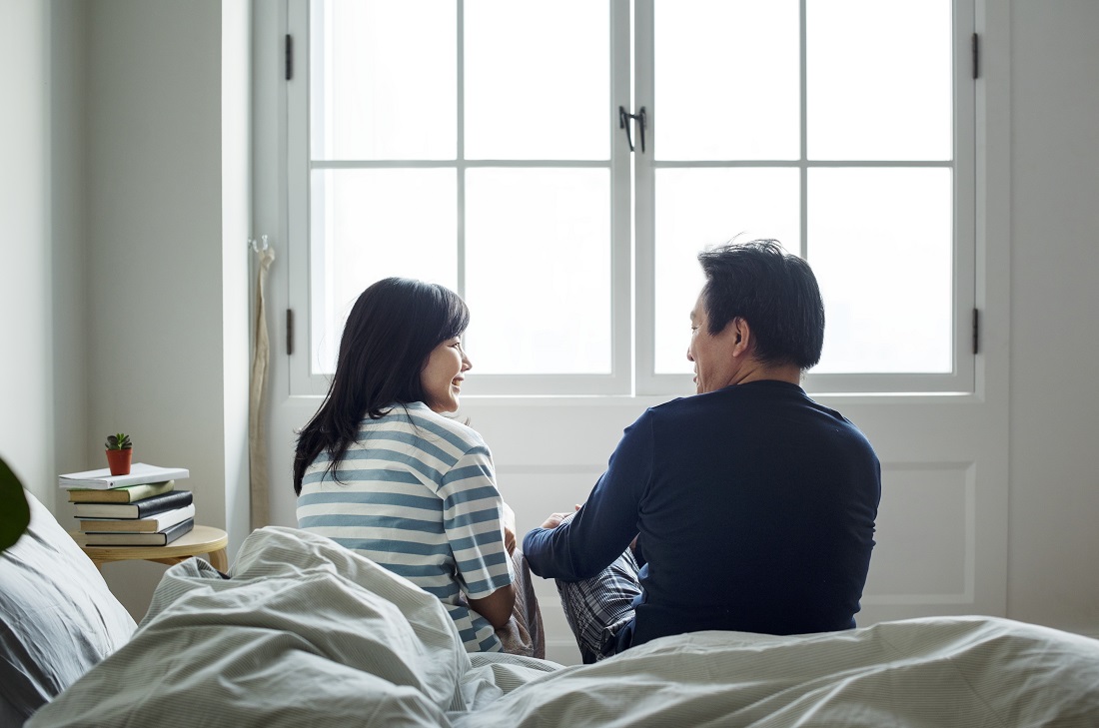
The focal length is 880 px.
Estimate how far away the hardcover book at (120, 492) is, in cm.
202.5
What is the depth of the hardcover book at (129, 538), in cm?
202.3
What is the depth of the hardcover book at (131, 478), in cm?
204.5
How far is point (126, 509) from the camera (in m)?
2.023
